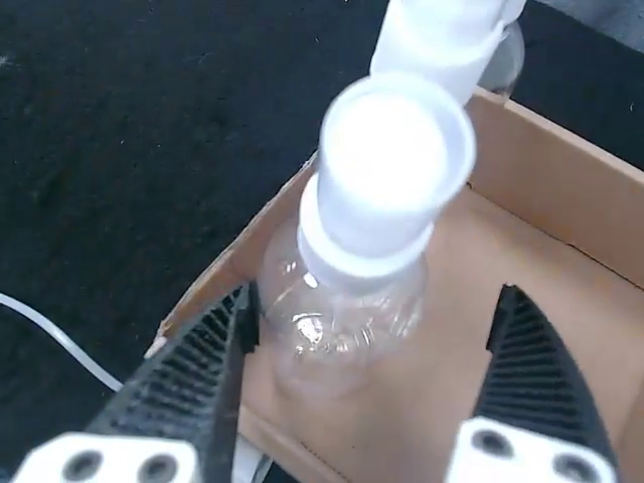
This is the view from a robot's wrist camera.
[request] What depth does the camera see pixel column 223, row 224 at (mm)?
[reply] approx. 209 mm
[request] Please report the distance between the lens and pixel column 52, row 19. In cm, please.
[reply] approx. 26.8 cm
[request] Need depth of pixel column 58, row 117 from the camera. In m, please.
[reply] approx. 0.238 m
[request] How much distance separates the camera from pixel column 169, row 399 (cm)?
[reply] approx. 9.0 cm
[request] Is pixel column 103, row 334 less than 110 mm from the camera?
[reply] no
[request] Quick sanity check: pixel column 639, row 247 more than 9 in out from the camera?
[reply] no
